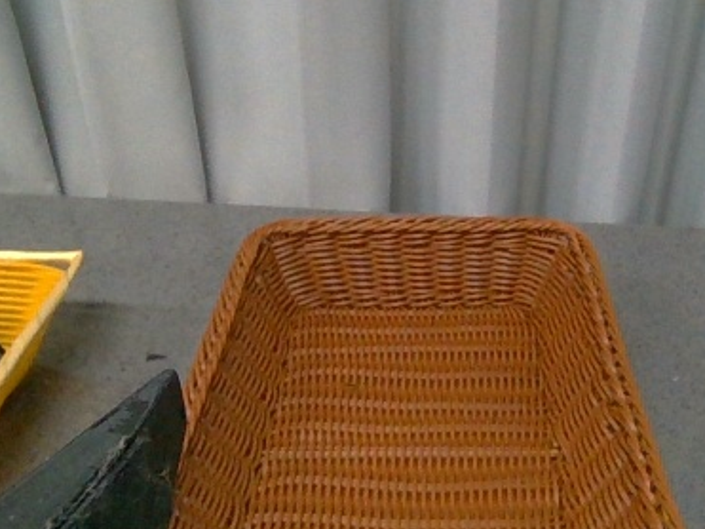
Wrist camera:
Pixel column 27, row 120 closer than pixel column 333, row 528? Answer yes or no.
no
Which is the more distant of pixel column 466, row 387 and pixel column 116, row 25?
pixel column 116, row 25
Point to any basket. If it isn't there, say 'None'.
column 419, row 478
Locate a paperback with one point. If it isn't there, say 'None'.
None
